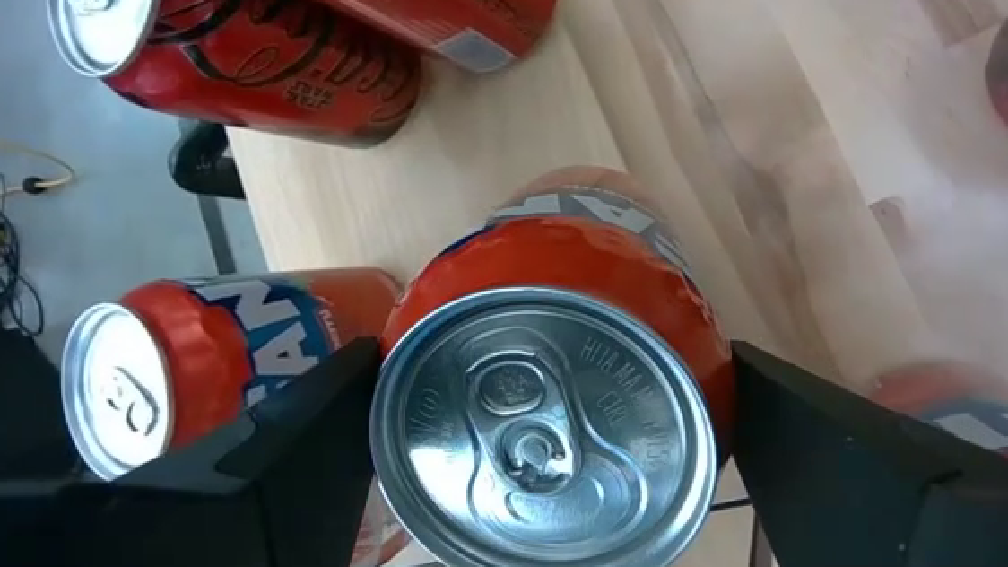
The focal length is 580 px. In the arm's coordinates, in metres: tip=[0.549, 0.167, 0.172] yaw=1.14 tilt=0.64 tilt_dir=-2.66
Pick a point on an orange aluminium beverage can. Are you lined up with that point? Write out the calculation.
Orange aluminium beverage can: at (553, 408)
Going straight down, the gripper lands at: (554, 363)
Offset right in the image ≈ 0.009 m
Offset up in the image ≈ -0.003 m
Image right, in the arm's axes = (cos(yaw), sin(yaw)) = (cos(1.14), sin(1.14)) = (0.418, 0.909)
Image up, in the arm's axes = (-sin(yaw), cos(yaw)) = (-0.909, 0.418)
Move = offset right × image right + offset up × image up = 0.009 × (0.418, 0.909) + (-0.003) × (-0.909, 0.418) = (0.006, 0.007) m
Goal = tip + move = (0.549, 0.167) + (0.006, 0.007) = (0.555, 0.174) m
Distance to move = √(0.006² + 0.007²) = 0.009 m
Lined up (within 0.02 m)? 0.009 < 0.02, so yes
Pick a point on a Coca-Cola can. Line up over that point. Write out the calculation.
Coca-Cola can: at (205, 42)
Going straight down, the gripper lands at: (554, 363)
Offset right in the image ≈ -0.111 m
Offset up in the image ≈ 0.086 m
Image right, in the arm's axes = (cos(yaw), sin(yaw)) = (cos(1.14), sin(1.14)) = (0.418, 0.909)
Image up, in the arm's axes = (-sin(yaw), cos(yaw)) = (-0.909, 0.418)
Move = offset right × image right + offset up × image up = -0.111 × (0.418, 0.909) + 0.086 × (-0.909, 0.418) = (-0.125, -0.065) m
Goal = tip + move = (0.549, 0.167) + (-0.125, -0.065) = (0.424, 0.102) m
Distance to move = √((-0.125)² + (-0.065)²) = 0.141 m
Lined up before the move (within 0.02 m)? 0.141 ≥ 0.02, so no
